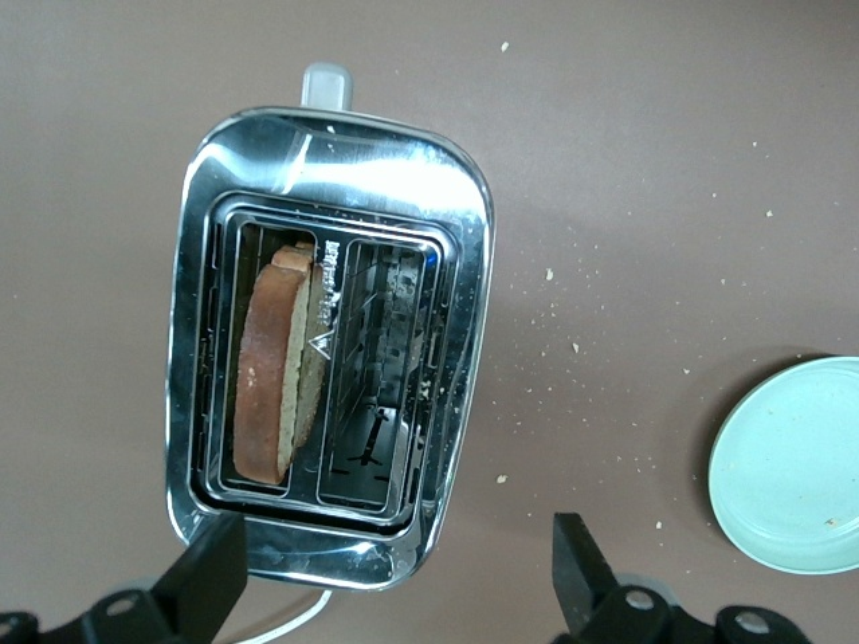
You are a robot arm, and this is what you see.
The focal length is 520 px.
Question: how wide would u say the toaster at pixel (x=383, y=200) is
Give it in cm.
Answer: 15.2 centimetres

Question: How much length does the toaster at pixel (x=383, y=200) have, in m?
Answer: 0.243 metres

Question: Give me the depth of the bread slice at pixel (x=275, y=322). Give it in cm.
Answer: 21.2 centimetres

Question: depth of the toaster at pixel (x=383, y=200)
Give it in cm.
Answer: 23.8 centimetres

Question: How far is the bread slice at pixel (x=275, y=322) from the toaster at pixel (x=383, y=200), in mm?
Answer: 74 millimetres

